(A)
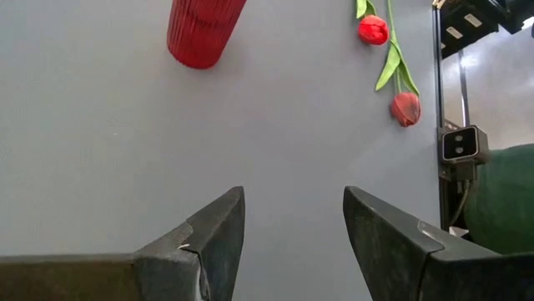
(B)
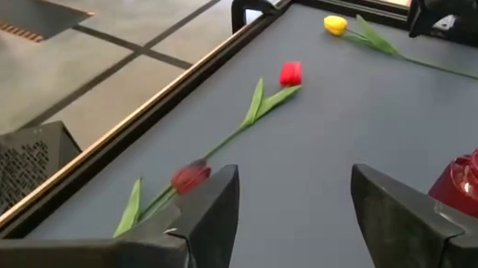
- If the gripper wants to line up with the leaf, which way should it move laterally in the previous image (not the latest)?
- right
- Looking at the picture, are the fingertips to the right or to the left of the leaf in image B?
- right
